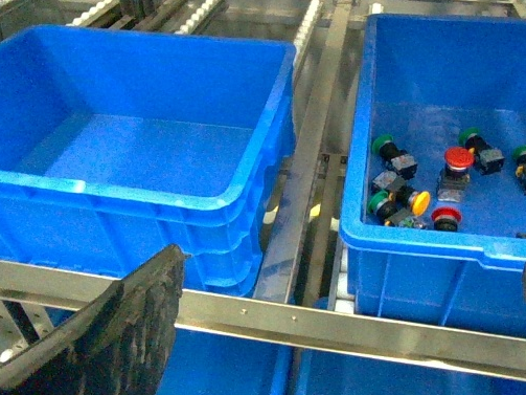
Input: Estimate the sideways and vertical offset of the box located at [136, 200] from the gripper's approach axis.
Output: Left 16.8 centimeters; down 14.5 centimeters
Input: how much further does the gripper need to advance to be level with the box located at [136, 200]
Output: Around 23.6 centimeters
